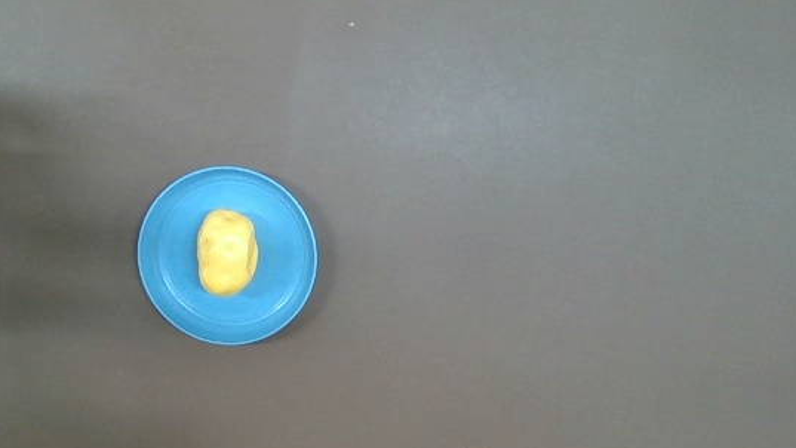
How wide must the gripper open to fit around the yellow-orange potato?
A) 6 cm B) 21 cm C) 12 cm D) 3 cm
A
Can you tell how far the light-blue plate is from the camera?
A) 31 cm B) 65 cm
B
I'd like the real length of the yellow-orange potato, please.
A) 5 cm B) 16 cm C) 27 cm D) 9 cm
D
